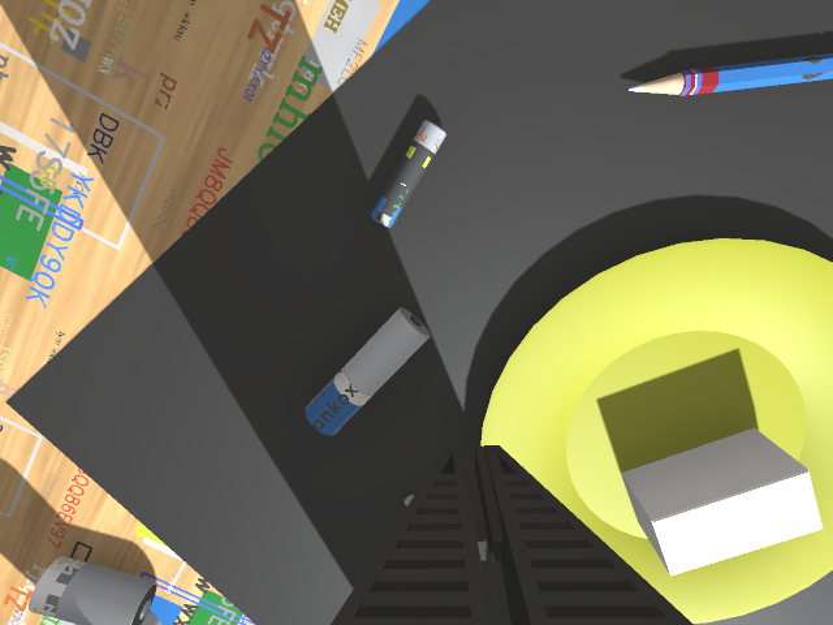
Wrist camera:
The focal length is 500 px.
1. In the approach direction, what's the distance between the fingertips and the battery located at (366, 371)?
100 millimeters
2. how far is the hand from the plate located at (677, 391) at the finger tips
159 millimeters
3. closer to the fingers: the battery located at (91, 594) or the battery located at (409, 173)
the battery located at (409, 173)
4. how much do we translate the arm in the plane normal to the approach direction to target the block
right by 111 millimeters, down by 68 millimeters
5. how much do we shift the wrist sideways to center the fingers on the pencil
right by 109 millimeters
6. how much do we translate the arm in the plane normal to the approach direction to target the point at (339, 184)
left by 47 millimeters, up by 55 millimeters
